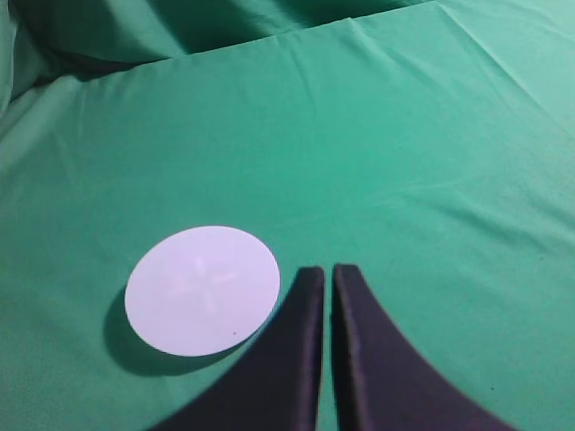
**Question:** For a two-finger grasp, how wide is the white round plate in centimetres? Round it. Digits only.
**Answer:** 12

